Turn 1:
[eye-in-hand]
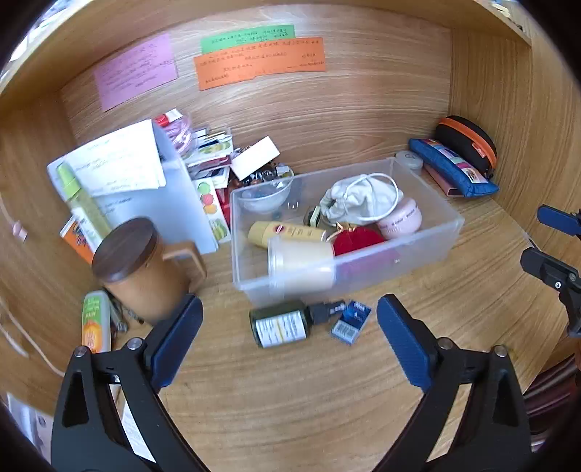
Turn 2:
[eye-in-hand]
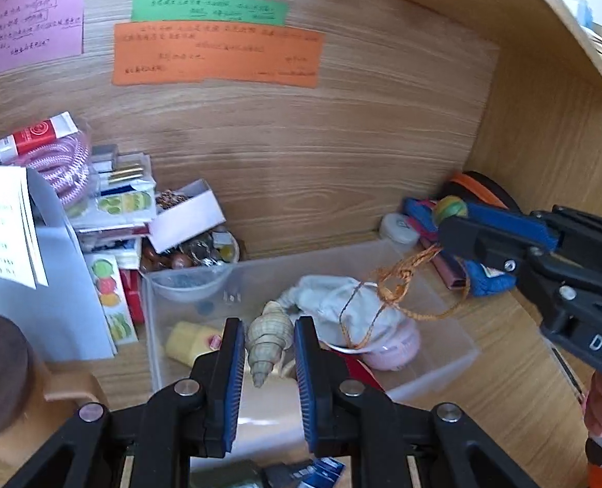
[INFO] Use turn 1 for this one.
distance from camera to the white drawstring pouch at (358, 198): 26.5 centimetres
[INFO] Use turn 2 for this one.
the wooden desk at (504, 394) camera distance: 29.0 centimetres
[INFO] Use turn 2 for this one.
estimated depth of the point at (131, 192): 22.9 centimetres
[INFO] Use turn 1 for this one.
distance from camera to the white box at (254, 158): 31.0 centimetres
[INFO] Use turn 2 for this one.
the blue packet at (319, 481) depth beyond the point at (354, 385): 11.8 centimetres
